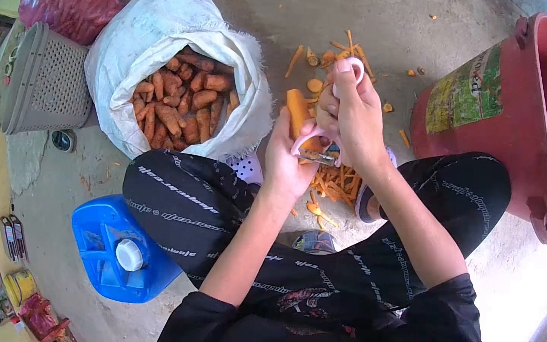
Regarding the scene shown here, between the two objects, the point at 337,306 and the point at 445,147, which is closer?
the point at 337,306

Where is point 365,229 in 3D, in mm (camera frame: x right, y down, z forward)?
(292, 184, 683)

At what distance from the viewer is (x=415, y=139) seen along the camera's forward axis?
0.60m

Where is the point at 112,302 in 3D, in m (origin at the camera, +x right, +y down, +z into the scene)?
(-0.845, 0.630, 0.834)

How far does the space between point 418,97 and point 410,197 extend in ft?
1.82

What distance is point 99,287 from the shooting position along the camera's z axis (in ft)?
1.47

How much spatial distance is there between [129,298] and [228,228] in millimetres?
371

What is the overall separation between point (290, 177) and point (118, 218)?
0.40 m

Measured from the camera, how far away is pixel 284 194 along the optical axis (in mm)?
297

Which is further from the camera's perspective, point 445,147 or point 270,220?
point 445,147

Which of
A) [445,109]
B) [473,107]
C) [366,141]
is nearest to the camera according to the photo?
[366,141]

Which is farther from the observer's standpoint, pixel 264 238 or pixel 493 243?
pixel 493 243

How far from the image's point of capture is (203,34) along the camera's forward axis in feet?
1.69

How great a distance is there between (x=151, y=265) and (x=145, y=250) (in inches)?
1.67

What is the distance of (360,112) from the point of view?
0.732 ft

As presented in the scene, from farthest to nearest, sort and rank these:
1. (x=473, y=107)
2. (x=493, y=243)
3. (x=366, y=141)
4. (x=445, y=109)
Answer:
(x=493, y=243) > (x=445, y=109) > (x=473, y=107) > (x=366, y=141)

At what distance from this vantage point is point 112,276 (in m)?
0.43

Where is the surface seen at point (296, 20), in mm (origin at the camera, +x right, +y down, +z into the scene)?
(64, -518, 677)

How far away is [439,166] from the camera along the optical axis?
0.33 meters

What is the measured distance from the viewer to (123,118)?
574mm

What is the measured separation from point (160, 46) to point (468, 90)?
0.70 metres

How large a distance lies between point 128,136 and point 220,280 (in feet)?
1.70

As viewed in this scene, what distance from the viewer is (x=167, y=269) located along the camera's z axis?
0.50 metres
